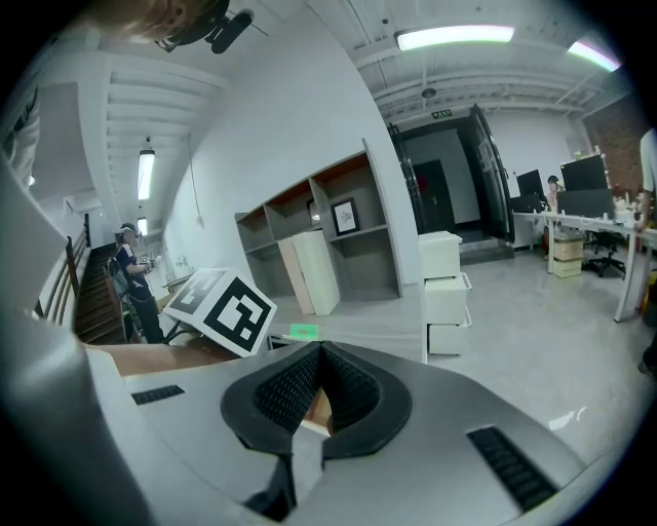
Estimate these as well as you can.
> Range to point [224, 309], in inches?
4.4
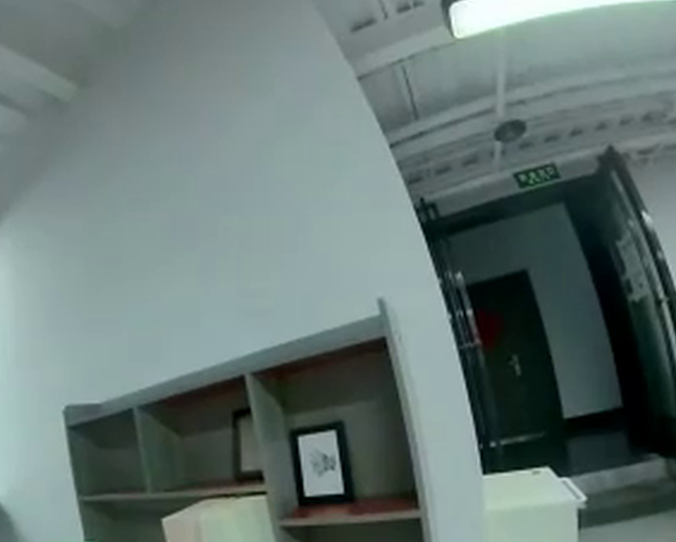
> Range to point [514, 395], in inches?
143.2
